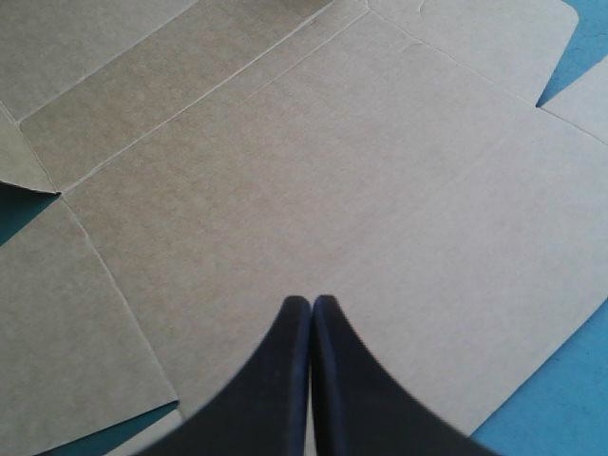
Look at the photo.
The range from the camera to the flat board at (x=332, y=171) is 0.33 m.
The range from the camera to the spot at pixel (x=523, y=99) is 0.36 m.
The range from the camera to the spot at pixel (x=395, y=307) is 0.27 m.
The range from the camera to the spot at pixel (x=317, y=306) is 0.11 m.
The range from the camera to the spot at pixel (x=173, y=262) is 0.30 m.
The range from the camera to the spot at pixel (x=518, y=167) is 0.32 m.
